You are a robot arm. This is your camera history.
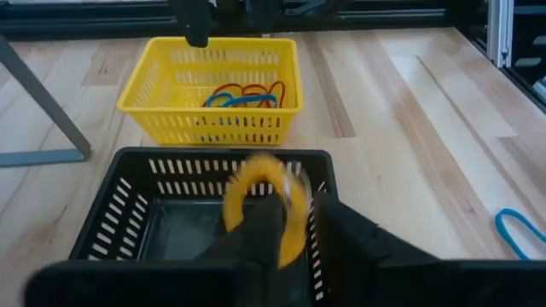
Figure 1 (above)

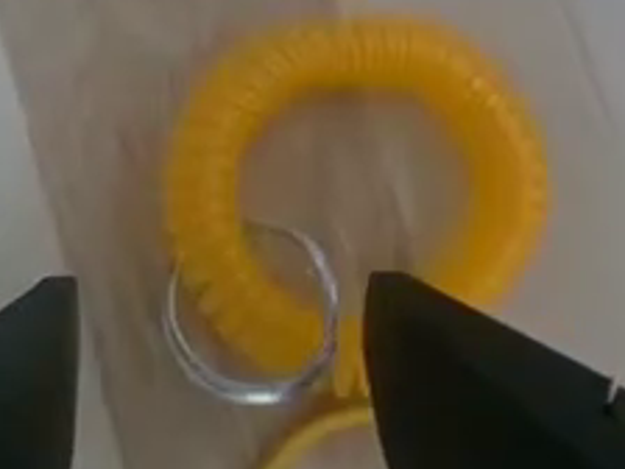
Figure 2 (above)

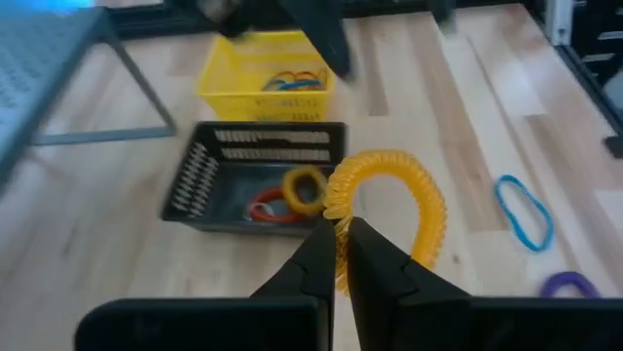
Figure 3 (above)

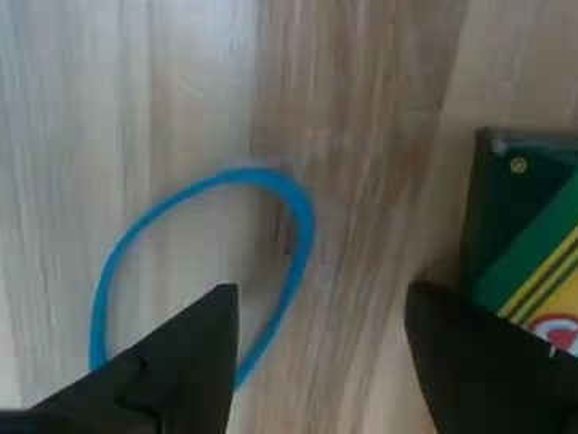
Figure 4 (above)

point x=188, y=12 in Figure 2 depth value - 122 mm
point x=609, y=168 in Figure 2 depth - 137 mm
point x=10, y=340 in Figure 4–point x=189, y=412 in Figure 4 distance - 80 mm
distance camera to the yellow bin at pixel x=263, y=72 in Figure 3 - 435 mm
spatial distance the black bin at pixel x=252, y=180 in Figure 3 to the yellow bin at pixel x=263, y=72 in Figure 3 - 175 mm
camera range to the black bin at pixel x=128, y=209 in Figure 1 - 200 mm
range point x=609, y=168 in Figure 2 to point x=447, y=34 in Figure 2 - 32 mm
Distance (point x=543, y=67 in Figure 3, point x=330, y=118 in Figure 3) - 281 mm
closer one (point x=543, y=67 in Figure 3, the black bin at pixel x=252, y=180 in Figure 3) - The black bin at pixel x=252, y=180 in Figure 3
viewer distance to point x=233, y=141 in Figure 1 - 265 mm
